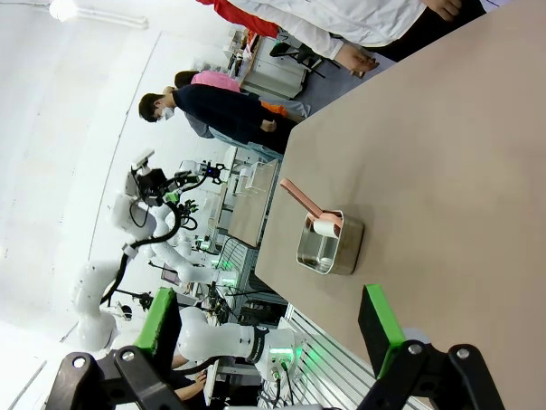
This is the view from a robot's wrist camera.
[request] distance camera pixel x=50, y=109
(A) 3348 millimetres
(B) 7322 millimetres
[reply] (A) 3348 millimetres
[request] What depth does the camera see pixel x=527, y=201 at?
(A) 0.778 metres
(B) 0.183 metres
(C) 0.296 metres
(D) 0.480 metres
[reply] (C) 0.296 metres
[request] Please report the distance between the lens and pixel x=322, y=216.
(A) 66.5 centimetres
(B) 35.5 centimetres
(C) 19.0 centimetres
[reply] (A) 66.5 centimetres
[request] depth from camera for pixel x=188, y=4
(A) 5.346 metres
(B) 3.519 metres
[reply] (B) 3.519 metres
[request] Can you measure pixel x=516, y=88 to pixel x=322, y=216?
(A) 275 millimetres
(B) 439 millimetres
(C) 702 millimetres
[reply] (B) 439 millimetres
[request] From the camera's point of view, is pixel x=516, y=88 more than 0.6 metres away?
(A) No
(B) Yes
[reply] (A) No
